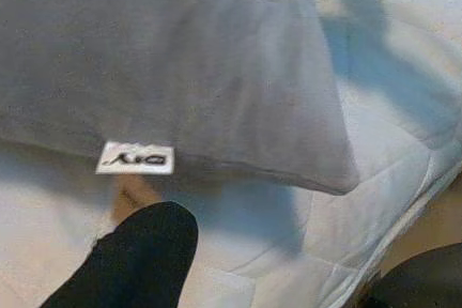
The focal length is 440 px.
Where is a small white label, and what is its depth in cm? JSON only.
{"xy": [137, 158], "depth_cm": 16.0}
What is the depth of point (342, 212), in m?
0.30
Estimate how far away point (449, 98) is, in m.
0.37
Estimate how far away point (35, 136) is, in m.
0.16
